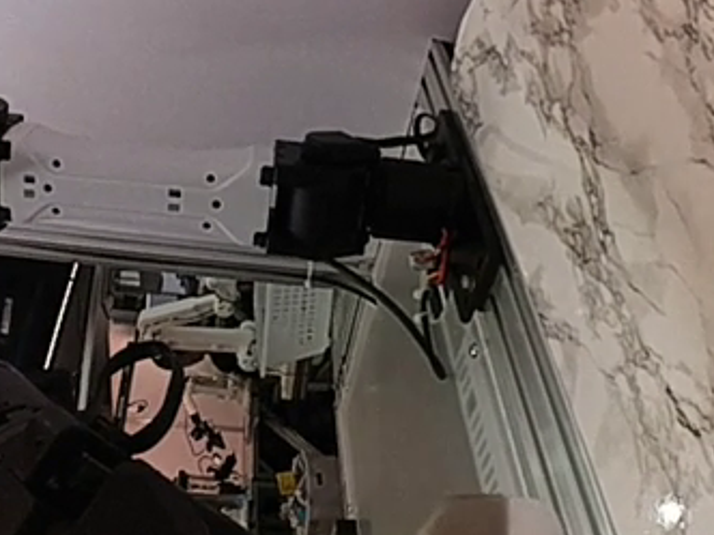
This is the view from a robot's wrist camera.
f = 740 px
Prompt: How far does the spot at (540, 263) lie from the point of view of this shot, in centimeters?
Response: 41.3cm.

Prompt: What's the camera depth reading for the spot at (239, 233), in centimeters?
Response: 50.8cm.

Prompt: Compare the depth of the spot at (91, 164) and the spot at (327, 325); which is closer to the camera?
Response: The spot at (91, 164).

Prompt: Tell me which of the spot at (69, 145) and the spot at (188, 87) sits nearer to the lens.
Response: The spot at (69, 145).

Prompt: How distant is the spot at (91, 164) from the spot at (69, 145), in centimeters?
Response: 2.1cm.

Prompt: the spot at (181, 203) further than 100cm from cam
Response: No.

